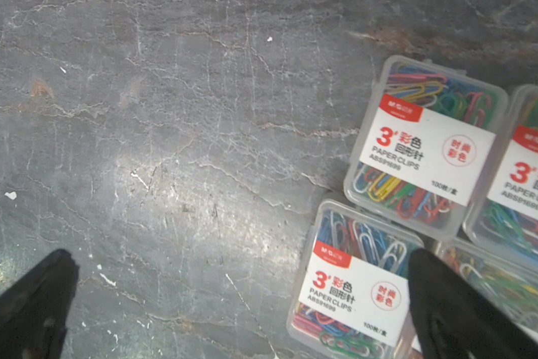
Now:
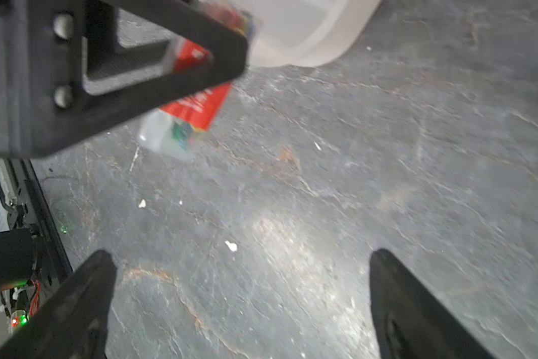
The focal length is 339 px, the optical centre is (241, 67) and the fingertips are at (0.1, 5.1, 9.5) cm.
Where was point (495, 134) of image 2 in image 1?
[184, 13]
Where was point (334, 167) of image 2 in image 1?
[80, 84]
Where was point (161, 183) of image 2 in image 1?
out of view
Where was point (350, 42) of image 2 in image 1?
out of view
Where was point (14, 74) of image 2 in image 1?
out of view
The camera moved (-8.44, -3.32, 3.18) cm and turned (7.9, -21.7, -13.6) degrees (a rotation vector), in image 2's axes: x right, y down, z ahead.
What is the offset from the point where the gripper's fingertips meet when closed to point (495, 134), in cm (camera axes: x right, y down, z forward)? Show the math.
Match in image 1: (184, 13)
Lens distortion: small
With the camera's turn undone = (184, 13) rotated by (-7.9, 21.7, 13.6) degrees = (322, 63)
Disparity in x = 322 - 495 = -173 px
Pixels from centre = 322 - 241 = 81 px
Depth = (focal length * move right - pixels from centre * move ahead) / disparity = (339 * (-8.44) - 81 * 3.18) / (-173) = (-2861.16 - 257.58) / (-173) = -3118.74 / (-173) = 18.0 cm
Right of the camera ~ 13.5 cm
Down from the camera ~ 3.3 cm
Offset = (right, down, depth) - fingertips = (13.5, 3.3, 18.0) - (0.1, 5.1, 9.5) = (13.4, -1.8, 8.5) cm
Between the fingers? no
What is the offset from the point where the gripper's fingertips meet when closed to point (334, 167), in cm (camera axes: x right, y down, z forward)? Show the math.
Match in image 1: (80, 84)
Lens distortion: small
With the camera's turn undone = (80, 84) rotated by (-7.9, 21.7, 13.6) degrees = (213, 107)
Disparity in x = 213 - 334 = -121 px
Pixels from centre = 213 - 241 = -28 px
Depth = (focal length * move right - pixels from centre * move ahead) / disparity = (339 * (-8.44) - (-28) * 3.18) / (-121) = (-2861.16 - (-89.04)) / (-121) = -2772.12 / (-121) = 22.9 cm
Right of the camera ~ 6.3 cm
Down from the camera ~ 6.3 cm
Offset = (right, down, depth) - fingertips = (6.3, 6.3, 22.9) - (0.1, 5.1, 9.5) = (6.2, 1.2, 13.4) cm
Between the fingers? no
